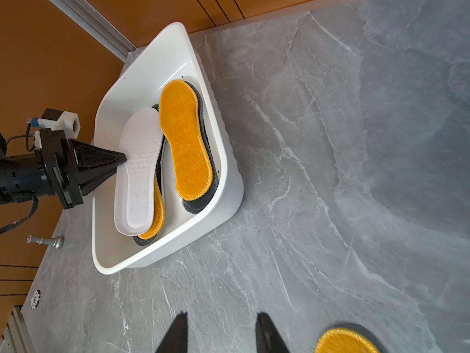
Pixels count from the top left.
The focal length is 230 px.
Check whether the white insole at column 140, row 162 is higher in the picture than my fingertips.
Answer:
Yes.
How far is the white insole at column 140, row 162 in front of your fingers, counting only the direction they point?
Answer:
Roughly 308 millimeters.
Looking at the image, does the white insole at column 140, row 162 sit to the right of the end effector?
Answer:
No.
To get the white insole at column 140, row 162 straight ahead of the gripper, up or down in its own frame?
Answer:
Down.
